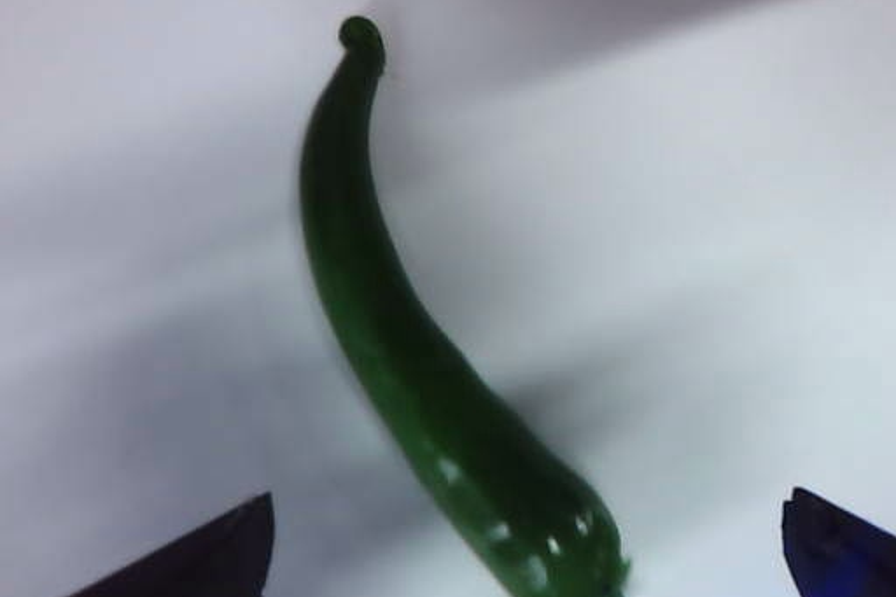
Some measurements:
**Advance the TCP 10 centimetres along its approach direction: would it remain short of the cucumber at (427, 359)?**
no

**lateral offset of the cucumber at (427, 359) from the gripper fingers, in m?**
left by 0.023 metres

